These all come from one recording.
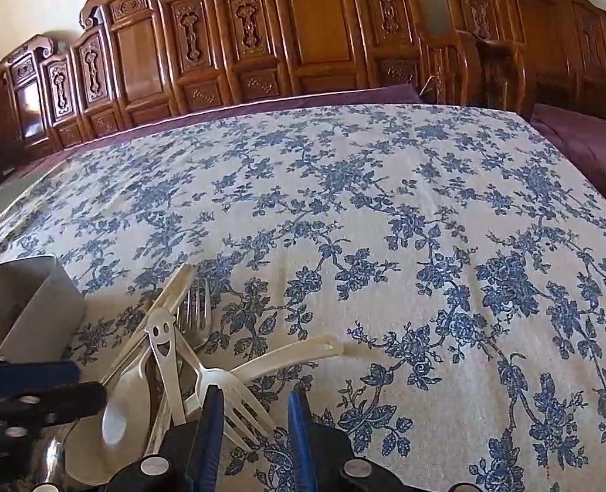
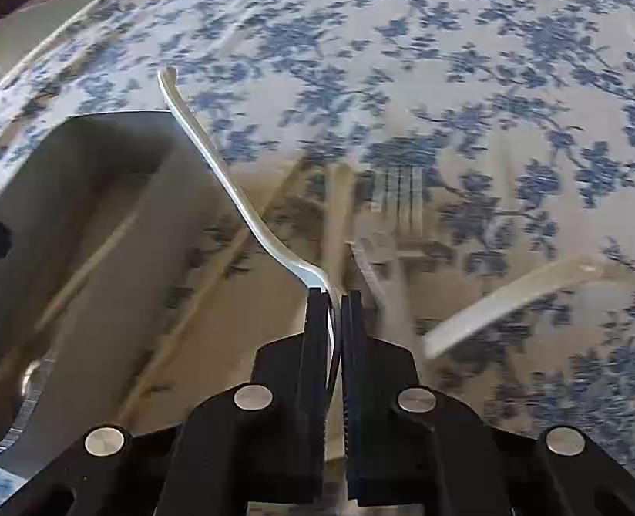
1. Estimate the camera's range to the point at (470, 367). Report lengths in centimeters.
19.0cm
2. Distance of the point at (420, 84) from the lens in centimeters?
31.3cm
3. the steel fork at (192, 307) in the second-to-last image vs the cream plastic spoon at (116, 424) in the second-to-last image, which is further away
the steel fork
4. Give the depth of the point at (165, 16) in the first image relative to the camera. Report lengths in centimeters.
113.9cm
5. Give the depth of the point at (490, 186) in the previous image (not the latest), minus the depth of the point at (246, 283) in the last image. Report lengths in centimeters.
10.6cm
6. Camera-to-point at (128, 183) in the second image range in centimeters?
30.6cm
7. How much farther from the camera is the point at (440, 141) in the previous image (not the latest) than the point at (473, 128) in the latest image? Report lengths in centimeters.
17.6cm
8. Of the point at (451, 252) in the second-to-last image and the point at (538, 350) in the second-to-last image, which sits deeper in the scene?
the point at (451, 252) in the second-to-last image
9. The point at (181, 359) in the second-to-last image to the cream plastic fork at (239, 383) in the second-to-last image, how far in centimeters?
4.7cm
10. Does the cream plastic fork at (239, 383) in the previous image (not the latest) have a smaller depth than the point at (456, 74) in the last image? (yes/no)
yes
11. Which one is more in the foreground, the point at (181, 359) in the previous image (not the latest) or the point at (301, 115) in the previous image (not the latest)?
the point at (181, 359) in the previous image (not the latest)
